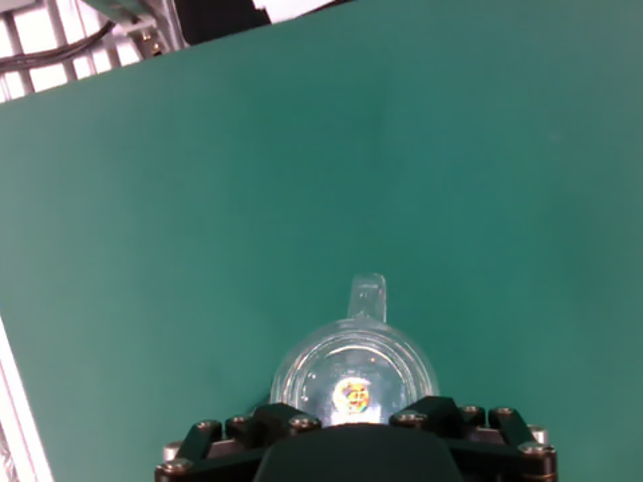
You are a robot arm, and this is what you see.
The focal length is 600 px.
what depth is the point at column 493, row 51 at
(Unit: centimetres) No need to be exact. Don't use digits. fifty centimetres
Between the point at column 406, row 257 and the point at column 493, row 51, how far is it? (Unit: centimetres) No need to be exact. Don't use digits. nineteen centimetres
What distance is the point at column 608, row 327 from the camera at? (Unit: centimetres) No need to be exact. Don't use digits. fifty-one centimetres
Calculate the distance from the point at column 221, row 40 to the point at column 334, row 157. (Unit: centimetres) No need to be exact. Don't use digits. fourteen centimetres
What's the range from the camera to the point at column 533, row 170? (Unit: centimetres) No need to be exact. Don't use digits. fifty centimetres
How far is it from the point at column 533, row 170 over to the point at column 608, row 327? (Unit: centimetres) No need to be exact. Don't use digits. fifteen centimetres
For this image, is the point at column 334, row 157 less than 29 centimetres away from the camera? no
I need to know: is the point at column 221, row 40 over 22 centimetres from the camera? yes
